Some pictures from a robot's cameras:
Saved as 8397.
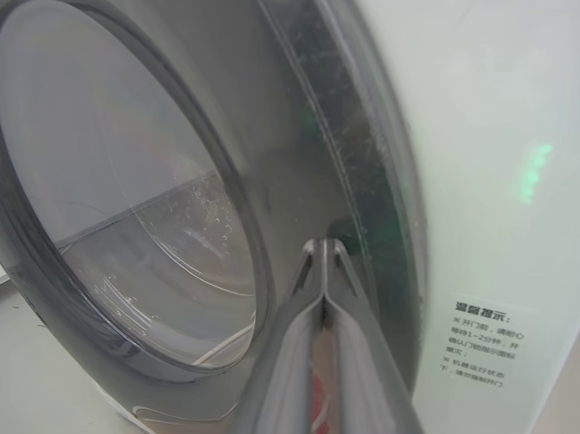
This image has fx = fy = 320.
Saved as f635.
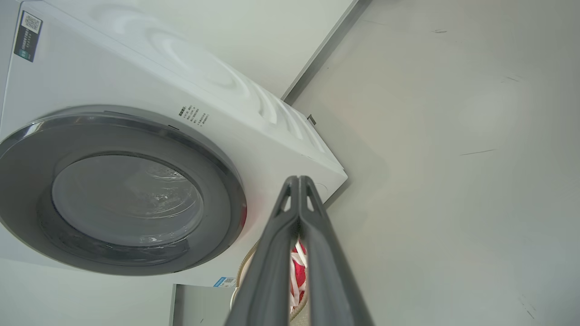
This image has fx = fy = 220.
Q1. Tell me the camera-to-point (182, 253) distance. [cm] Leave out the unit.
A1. 51.2

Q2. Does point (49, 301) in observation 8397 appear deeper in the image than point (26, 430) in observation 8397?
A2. no

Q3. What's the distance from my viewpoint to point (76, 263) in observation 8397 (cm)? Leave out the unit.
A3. 33.2

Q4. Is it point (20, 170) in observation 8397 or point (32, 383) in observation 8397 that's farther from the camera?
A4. point (32, 383) in observation 8397

